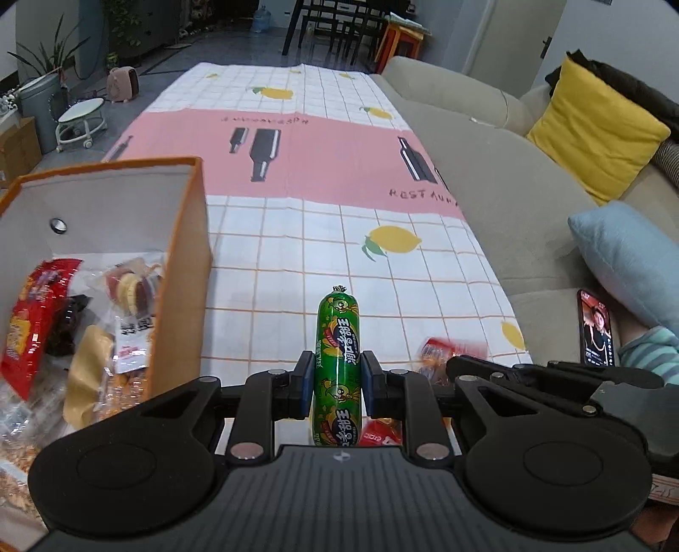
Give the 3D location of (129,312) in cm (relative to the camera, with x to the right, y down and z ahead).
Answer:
(-17.2, 2.4, 21.6)

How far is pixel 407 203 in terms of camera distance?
0.445 m

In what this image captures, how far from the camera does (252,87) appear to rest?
655 millimetres

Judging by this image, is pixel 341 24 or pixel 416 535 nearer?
pixel 416 535

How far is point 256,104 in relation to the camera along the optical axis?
58.4cm

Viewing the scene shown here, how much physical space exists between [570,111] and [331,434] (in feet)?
3.777

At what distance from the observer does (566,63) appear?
665mm

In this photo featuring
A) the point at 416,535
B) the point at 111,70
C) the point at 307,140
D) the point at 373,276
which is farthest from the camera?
the point at 111,70

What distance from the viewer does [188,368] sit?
194 mm

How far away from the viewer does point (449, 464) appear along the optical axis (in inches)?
2.23

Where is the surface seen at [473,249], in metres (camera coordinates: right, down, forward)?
(0.183, -0.046, 0.408)

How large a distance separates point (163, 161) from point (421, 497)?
0.274 meters

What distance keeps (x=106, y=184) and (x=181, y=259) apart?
138mm

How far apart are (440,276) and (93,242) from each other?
0.397m

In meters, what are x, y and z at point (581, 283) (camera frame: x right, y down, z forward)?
(0.422, 0.000, 0.440)

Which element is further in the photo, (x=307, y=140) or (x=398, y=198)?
(x=307, y=140)

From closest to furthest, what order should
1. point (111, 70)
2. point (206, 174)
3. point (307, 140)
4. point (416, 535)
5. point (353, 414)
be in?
point (416, 535), point (353, 414), point (206, 174), point (307, 140), point (111, 70)

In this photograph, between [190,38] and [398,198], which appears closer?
[398,198]

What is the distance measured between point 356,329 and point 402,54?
291.2 cm

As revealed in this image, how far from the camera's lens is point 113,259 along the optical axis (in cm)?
27.7

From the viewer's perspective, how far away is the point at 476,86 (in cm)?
94.2

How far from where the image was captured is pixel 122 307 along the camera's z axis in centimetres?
21.5

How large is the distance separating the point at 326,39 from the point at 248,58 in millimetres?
1755
